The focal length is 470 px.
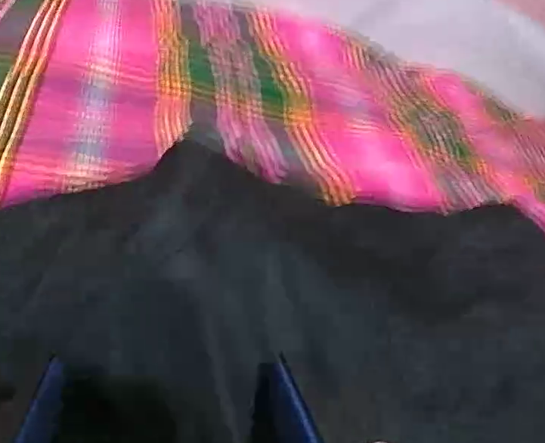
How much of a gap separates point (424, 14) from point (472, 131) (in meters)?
0.208

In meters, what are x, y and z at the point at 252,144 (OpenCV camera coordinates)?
(-0.015, -0.064, 0.389)

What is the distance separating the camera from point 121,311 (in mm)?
133

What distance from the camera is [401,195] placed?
42.0 centimetres

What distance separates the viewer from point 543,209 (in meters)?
0.573

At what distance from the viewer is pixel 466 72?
0.771m

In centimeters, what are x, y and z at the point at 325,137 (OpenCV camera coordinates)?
(5.3, -7.9, 44.2)

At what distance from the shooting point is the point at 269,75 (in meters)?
0.489

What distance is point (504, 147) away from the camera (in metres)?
0.656

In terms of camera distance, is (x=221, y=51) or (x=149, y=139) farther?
(x=221, y=51)

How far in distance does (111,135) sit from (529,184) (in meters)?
0.581

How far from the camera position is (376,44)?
70.8 centimetres

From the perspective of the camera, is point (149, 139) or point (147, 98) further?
point (147, 98)

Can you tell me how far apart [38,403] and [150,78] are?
0.363 metres

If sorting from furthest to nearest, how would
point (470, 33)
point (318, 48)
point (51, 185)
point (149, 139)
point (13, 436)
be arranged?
point (470, 33), point (318, 48), point (149, 139), point (51, 185), point (13, 436)

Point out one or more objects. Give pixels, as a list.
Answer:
- large black garment (246,295)

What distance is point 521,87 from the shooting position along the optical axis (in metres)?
0.813

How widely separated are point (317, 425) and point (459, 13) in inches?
31.00
